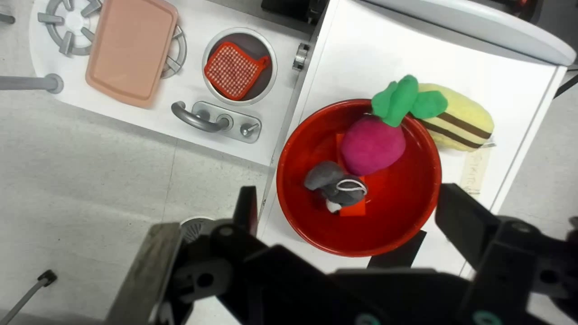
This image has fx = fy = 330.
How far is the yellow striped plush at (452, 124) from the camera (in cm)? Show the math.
True span ≈ 5.5 cm
Edge pixels: (448, 147), (459, 93)
Span in pixels = √((459 − 448)² + (147 − 93)²) = 55 px
Depth = focal length × true span ÷ span in pixels = 330 × 5.5 ÷ 55 = 33.0 cm
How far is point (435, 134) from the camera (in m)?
0.332
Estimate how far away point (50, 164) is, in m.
1.279
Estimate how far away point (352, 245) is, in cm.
36.0
